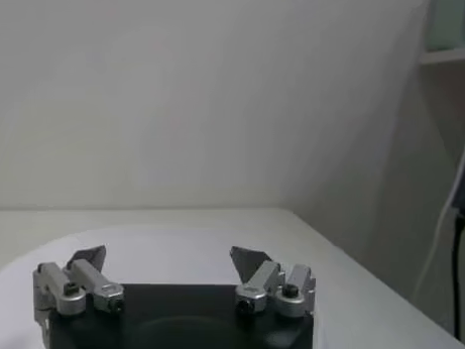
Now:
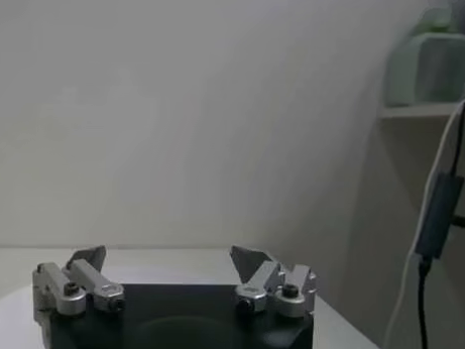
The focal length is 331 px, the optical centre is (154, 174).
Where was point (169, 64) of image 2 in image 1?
[186, 14]
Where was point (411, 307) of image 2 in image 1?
[442, 263]
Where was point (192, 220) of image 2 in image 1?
[212, 178]
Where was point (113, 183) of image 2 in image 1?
[132, 142]
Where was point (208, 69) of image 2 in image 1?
[227, 17]
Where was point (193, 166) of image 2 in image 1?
[213, 123]
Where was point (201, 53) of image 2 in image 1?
[220, 1]
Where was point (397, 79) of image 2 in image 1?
[442, 17]
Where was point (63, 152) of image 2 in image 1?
[80, 113]
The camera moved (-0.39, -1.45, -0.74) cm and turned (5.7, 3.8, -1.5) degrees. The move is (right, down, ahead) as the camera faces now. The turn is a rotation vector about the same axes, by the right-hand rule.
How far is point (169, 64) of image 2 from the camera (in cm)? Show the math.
In image 1: (186, 14)
Lens distortion: small
Corrected for the turn = (186, 14) rotated by (-5.7, -3.8, 1.5) degrees = (167, 54)
Shift in y = 54 - 64 = -10 px
Pixels from centre = 54 - 174 = -120 px
Depth = (focal length * move down - pixels from centre * move ahead) / shift = (331 * (-1.45) - (-120) * (-0.74)) / (-10) = (-479.95 - 88.8) / (-10) = -568.75 / (-10) = 56.9 cm
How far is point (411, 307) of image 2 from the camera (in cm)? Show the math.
In image 1: (442, 263)
Lens distortion: small
Corrected for the turn = (442, 263) rotated by (-5.7, -3.8, 1.5) degrees = (411, 301)
Shift in y = 301 - 307 = -6 px, too small to triangulate
Estimated depth ≈ 64.1 cm
